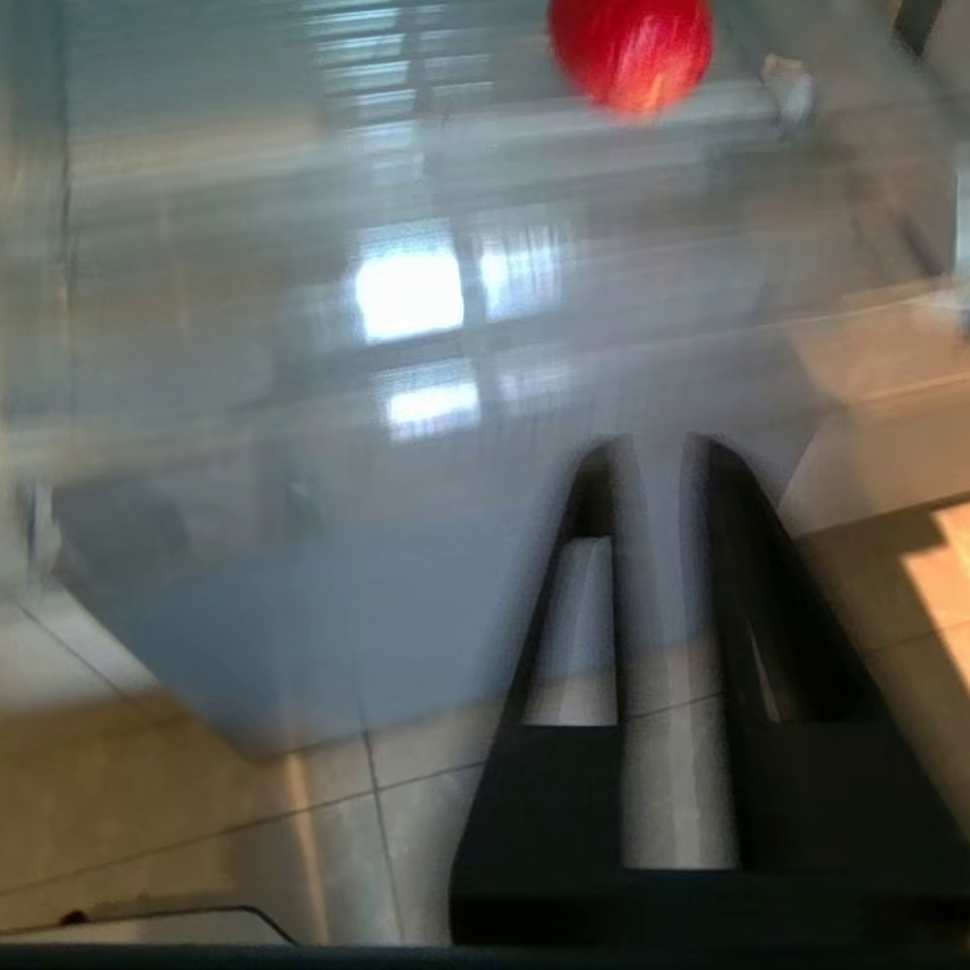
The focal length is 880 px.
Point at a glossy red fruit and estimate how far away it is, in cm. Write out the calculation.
Location: (633, 45)
Edges: (557, 58), (710, 58)
Size in pixels = 710 - 557 = 153 px
True size ~ 7.8 cm
Distance from the camera = focal length * true size / size in pixels = 880 * 7.8 / 153 = 44.9 cm
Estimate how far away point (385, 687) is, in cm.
100.5
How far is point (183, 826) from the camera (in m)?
1.067
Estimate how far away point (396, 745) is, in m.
1.132
